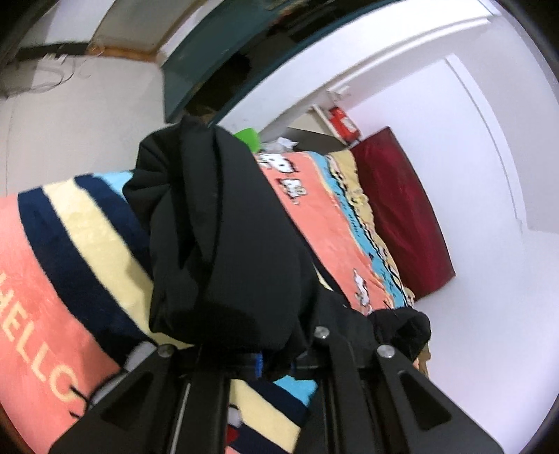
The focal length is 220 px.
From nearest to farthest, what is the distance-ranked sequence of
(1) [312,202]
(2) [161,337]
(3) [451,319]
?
(2) [161,337] → (1) [312,202] → (3) [451,319]

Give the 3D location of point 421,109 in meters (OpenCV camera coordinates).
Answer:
(1.169, -1.020, 1.227)

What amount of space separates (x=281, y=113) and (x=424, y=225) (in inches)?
53.49

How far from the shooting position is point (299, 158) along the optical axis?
0.851m

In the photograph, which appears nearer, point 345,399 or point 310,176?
point 345,399

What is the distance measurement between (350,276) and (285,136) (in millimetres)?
1049

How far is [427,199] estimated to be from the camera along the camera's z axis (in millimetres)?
1399

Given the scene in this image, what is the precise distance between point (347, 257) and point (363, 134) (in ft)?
4.255

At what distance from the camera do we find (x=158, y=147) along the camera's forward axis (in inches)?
3.60

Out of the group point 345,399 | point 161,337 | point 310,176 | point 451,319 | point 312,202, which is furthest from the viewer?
point 451,319

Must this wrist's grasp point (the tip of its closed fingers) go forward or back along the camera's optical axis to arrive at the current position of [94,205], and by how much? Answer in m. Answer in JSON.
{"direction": "forward", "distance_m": 0.029}

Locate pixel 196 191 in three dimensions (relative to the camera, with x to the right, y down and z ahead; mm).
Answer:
(-28, -15, 69)

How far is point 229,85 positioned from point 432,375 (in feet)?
8.316

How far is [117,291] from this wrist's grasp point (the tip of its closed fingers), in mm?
135

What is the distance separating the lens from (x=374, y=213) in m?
1.522

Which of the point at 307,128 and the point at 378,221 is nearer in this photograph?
the point at 307,128

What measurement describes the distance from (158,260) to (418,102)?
1976mm

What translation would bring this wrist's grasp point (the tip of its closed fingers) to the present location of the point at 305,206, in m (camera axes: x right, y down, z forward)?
(0.085, -0.119, 0.502)

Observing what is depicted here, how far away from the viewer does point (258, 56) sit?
1534 millimetres

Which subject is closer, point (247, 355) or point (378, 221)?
point (247, 355)

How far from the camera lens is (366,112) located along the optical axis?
4.698 feet

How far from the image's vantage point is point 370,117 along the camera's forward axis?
1433 millimetres

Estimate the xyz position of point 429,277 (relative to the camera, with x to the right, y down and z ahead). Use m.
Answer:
(1.345, 0.377, 1.529)

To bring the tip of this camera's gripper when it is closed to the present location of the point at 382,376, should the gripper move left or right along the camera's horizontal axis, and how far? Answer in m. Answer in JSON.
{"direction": "right", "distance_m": 0.035}

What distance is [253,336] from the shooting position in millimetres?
66

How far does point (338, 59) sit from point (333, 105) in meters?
0.437

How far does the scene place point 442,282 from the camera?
1.508 metres
